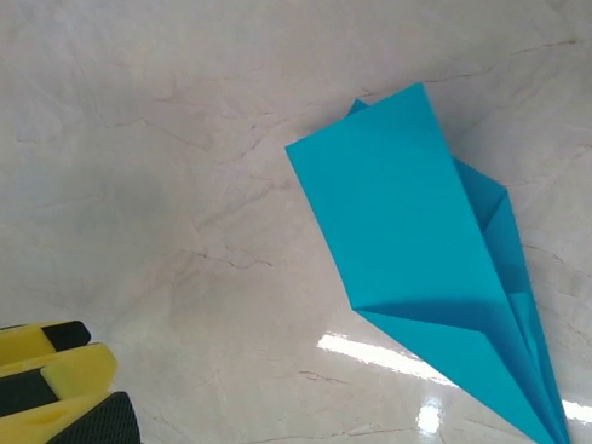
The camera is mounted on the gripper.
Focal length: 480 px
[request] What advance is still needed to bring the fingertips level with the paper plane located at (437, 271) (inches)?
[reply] Approx. 4.7 in.
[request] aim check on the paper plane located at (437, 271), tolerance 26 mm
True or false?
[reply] False.
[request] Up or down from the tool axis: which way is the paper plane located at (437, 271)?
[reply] Down.
